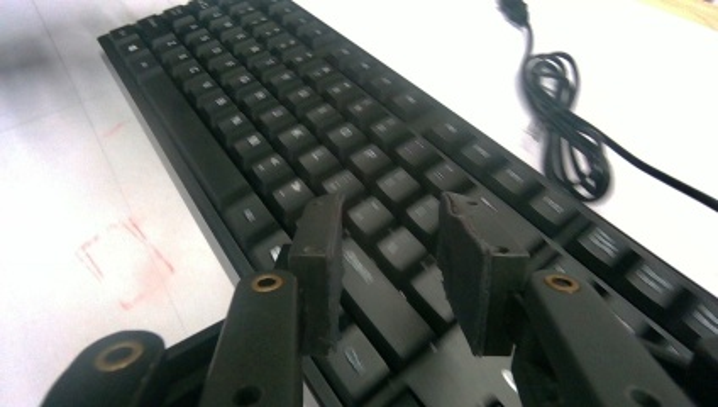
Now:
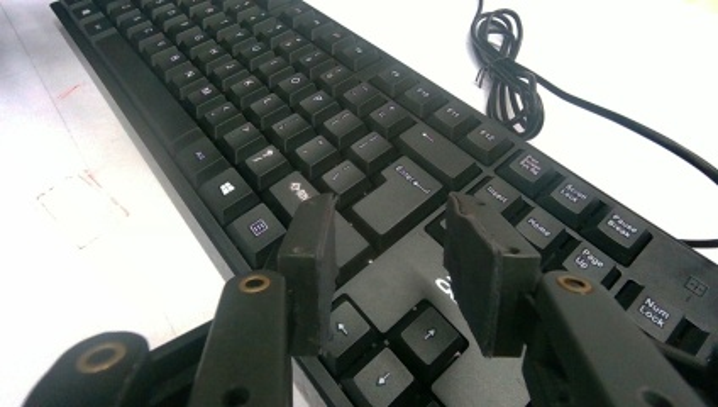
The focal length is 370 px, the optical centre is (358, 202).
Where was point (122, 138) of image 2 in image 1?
[166, 183]
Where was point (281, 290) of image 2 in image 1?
on the gripper
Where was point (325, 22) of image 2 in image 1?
[374, 66]
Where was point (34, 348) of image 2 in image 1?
out of view
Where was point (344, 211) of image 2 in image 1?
[402, 286]
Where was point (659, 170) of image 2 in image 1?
out of view
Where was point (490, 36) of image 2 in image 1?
[543, 80]
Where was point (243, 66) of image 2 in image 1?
[290, 114]
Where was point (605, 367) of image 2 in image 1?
on the gripper
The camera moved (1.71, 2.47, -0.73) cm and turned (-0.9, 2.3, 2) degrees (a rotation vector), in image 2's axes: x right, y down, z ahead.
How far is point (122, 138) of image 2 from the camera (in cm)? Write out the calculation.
Match in image 1: (166, 183)
Lens distortion: small
Corrected for the turn = (166, 183) rotated by (0.9, -2.3, -2) degrees = (146, 184)
Shift in y = 184 - 138 = 46 px
Pixels from centre = 184 - 202 = -18 px
Depth = (focal length · move down - pixels from centre · move ahead) / shift = (370 · 2.47 - (-18) · (-0.73)) / 46 = (913.9 - 13.14) / 46 = 900.76 / 46 = 19.6 cm
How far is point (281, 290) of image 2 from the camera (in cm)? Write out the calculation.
Match in image 1: it moves with the camera, so can't triangulate
Estimated depth ≈ 6.8 cm
